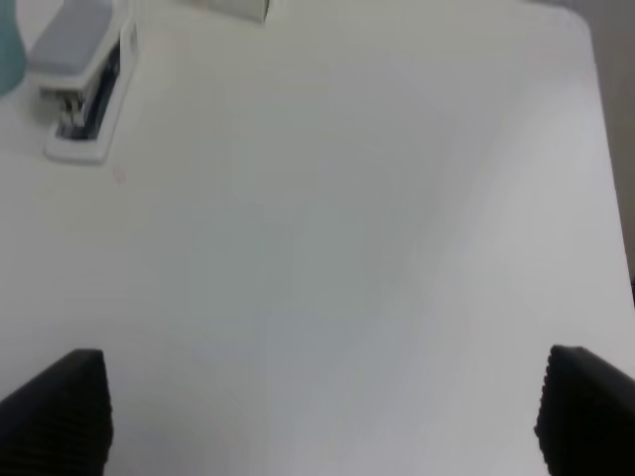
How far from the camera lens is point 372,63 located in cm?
55.4

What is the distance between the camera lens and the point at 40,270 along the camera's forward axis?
394 mm

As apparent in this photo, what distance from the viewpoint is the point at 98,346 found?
0.368 m

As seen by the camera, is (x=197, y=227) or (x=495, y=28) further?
(x=495, y=28)

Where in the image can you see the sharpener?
(7, 45)

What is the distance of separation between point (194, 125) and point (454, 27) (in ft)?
0.958

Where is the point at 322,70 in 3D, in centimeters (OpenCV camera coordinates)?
(0.7, -15.4, 54.0)

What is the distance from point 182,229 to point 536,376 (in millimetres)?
257

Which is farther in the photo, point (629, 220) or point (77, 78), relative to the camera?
point (629, 220)

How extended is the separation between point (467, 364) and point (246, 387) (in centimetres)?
14.3

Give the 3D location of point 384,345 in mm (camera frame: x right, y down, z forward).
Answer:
(45, 68, 390)

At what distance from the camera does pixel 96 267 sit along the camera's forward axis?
0.399 meters

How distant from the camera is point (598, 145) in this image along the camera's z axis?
524 millimetres

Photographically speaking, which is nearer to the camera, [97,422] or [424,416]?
[97,422]

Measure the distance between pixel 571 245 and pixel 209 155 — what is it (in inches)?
11.18

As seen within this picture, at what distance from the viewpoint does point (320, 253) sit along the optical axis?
42.5cm

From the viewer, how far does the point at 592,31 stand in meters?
0.727

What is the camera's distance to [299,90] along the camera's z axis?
1.705 ft
